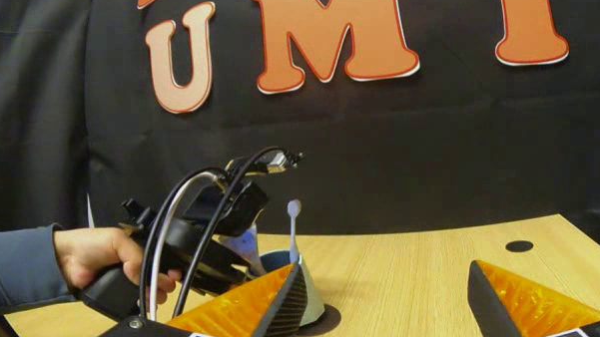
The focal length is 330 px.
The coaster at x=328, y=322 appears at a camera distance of 412 mm.
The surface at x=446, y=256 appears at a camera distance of 533 mm.
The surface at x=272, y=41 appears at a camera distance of 662 mm.
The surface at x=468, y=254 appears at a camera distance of 516 mm.
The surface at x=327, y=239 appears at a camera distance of 744 mm.
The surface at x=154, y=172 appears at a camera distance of 968 mm.
